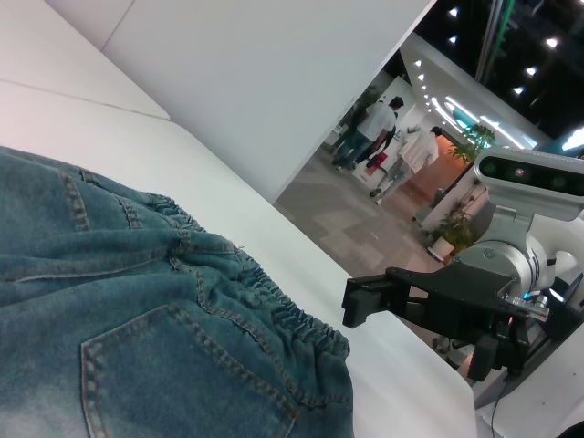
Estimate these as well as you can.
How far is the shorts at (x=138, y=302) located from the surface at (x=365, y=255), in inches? around 126.5 inches
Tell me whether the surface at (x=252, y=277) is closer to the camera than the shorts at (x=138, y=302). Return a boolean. false
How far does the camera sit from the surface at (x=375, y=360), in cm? around 55.4 centimeters
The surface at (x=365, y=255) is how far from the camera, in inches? around 137.3 inches
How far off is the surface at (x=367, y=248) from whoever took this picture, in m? around 3.689 meters
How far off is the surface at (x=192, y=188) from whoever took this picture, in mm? around 638 millimeters
